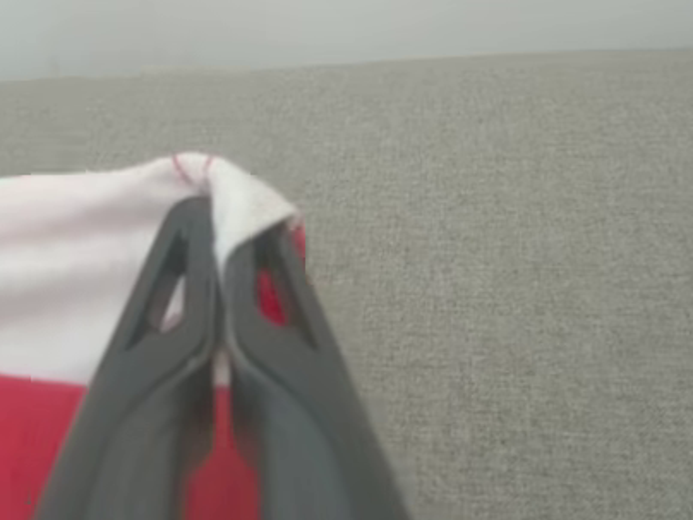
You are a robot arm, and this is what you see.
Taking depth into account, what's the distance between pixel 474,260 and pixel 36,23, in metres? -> Best guess: 0.40 metres.
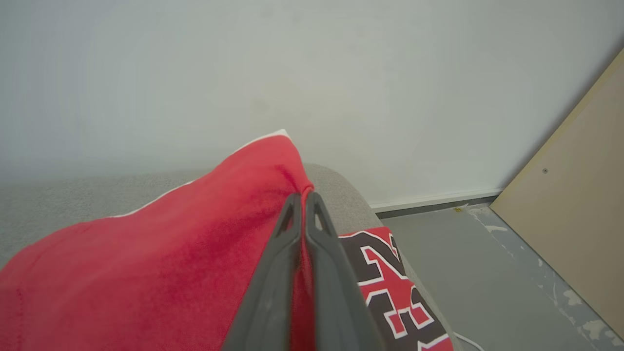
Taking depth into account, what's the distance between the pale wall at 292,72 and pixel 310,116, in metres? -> Best guess: 0.09 metres.
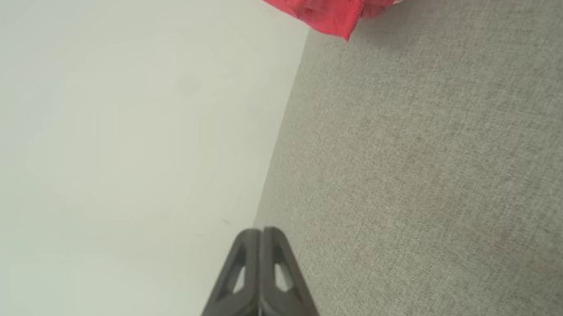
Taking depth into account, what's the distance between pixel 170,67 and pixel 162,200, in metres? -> Best guess: 0.19 metres.
